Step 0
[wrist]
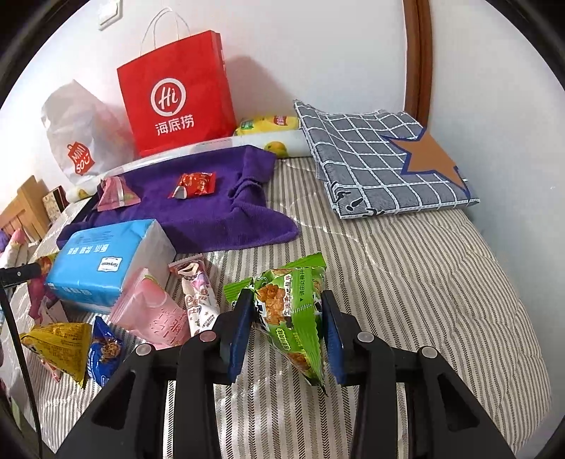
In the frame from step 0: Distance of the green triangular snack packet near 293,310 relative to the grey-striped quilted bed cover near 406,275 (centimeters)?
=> 14.5 cm
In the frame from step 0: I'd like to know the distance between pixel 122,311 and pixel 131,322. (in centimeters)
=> 1.1 cm
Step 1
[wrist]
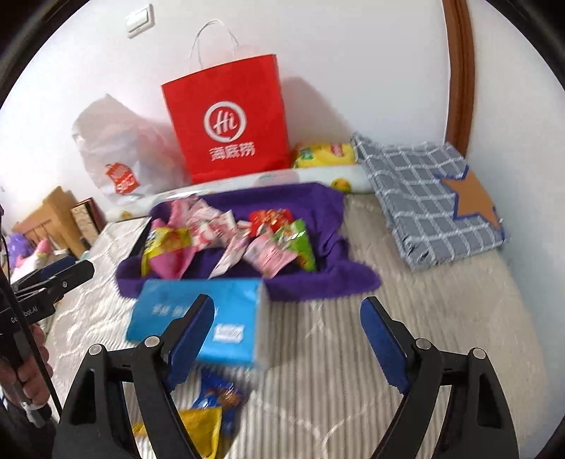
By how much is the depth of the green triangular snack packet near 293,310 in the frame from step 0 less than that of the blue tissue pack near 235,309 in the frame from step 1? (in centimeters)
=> 9.5 cm
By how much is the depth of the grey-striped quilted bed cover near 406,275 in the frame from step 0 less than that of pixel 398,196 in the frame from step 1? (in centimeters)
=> 11.2 cm
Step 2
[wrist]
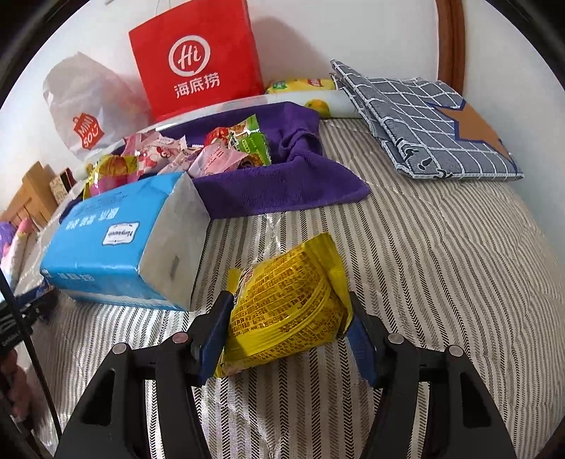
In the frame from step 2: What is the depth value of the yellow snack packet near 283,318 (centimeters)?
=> 8.6 cm
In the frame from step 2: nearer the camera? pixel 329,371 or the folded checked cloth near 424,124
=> pixel 329,371
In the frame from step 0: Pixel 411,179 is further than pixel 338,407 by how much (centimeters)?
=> 15.5 cm
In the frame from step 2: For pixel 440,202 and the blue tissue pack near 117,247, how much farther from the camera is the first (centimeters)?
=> 7.9 cm
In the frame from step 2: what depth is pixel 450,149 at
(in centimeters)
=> 18.6 cm
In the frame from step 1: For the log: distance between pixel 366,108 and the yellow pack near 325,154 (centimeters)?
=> 17.8 cm
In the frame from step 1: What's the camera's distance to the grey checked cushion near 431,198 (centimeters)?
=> 32.1 cm
